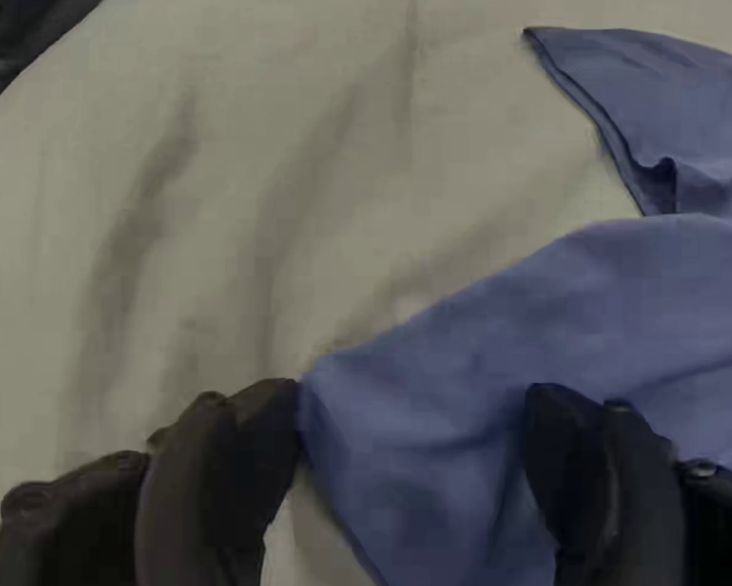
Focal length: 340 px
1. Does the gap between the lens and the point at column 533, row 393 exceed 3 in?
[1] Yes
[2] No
1
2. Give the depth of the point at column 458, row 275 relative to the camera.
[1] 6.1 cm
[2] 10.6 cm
2
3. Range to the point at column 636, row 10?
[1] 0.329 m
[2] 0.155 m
2
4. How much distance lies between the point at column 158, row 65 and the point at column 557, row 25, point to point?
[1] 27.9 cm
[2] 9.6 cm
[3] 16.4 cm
1
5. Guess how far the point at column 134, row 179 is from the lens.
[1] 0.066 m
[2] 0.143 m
2
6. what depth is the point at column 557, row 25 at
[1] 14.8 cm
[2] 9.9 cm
1
